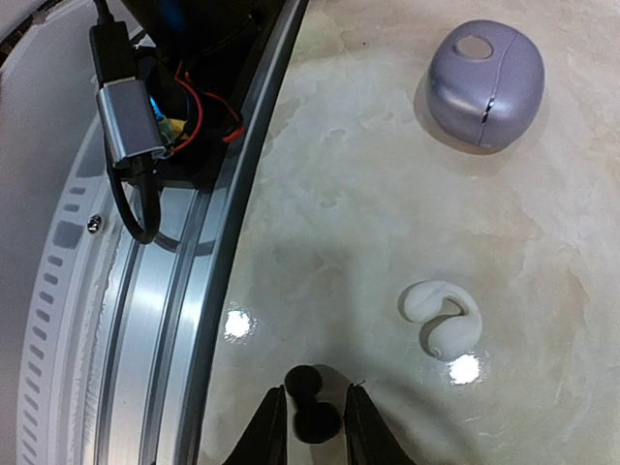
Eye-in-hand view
Query: To reach the white earbud at column 455, row 336, does the black earbud at column 317, row 421 need to go left or right, judging by the image?
Result: right
Query: Relative to the photo, should the white earbud at column 455, row 336 be pushed down or up so it arrives at the black earbud at column 317, row 421?
Result: down
